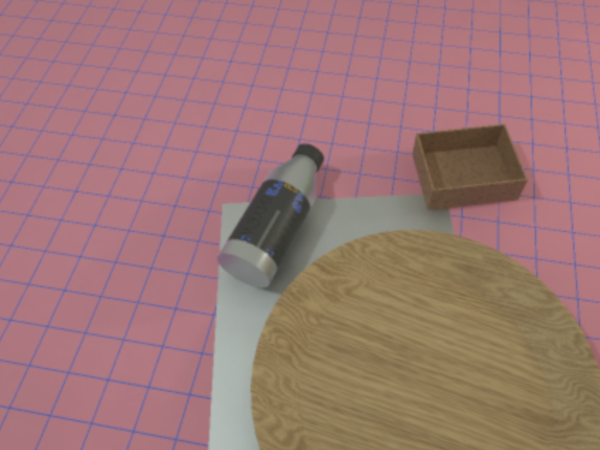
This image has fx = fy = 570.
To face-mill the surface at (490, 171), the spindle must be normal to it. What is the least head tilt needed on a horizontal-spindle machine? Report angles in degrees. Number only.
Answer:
90
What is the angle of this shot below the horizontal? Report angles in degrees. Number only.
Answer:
58
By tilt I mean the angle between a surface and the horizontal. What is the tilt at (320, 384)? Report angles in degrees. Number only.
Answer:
0
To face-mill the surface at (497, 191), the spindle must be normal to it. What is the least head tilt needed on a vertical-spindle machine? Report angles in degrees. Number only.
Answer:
90
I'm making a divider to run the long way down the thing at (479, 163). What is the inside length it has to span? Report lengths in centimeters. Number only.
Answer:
8.9
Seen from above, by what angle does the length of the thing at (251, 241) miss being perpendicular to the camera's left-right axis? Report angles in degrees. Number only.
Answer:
29
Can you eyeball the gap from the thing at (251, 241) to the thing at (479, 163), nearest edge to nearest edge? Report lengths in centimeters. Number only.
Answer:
9.5
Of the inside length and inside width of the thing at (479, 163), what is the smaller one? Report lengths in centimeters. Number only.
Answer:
6.8
